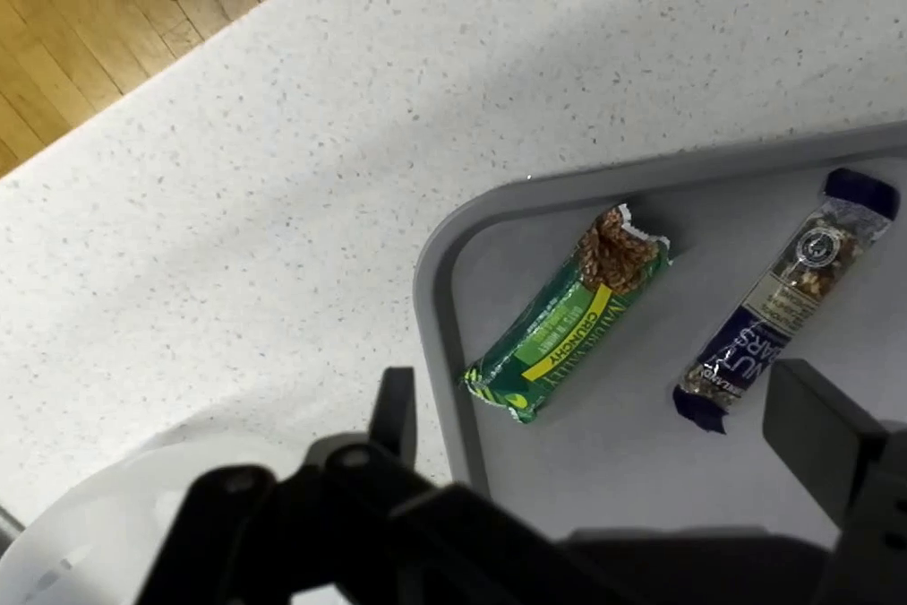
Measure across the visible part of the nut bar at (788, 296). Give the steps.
Physical size: about 16.0 cm
Edges: (697, 424), (874, 179)
Size in pixels = sqrt((874 - 697)^2 + (424 - 179)^2) = 302 px
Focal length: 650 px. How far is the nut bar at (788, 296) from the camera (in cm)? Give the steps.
Distance from the camera = focal length * physical size / size in pixels = 650 * 16.0 / 302 = 34.4 cm
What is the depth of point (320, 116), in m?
0.322
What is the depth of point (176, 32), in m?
1.121
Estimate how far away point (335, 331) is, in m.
0.373
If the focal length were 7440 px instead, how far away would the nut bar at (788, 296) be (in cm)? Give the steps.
Distance from the camera = focal length * physical size / size in pixels = 7440 * 16.0 / 302 = 394.2 cm
